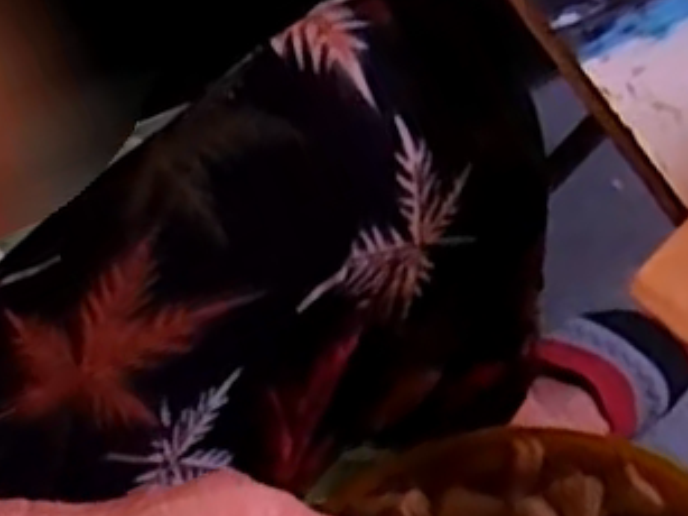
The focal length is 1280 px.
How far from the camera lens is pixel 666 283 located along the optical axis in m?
0.34

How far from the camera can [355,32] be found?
1.350ft

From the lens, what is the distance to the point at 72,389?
0.39 meters

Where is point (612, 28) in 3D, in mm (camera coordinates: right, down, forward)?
(79, -67, 383)

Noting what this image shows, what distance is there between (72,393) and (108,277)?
0.122 feet

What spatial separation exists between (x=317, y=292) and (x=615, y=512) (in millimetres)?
230

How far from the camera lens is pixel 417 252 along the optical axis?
0.41m

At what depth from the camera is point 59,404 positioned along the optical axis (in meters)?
0.39

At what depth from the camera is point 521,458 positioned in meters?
0.58

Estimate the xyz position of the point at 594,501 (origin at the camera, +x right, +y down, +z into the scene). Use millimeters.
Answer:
(109, 106, 554)

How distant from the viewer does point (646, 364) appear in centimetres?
80.6

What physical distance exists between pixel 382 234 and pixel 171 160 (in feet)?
0.23

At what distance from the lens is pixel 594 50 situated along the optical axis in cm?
38.0

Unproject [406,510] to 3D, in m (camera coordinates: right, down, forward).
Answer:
(0.028, 0.112, 0.562)

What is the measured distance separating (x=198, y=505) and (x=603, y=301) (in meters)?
0.59

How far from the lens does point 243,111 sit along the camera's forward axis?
40.0 centimetres
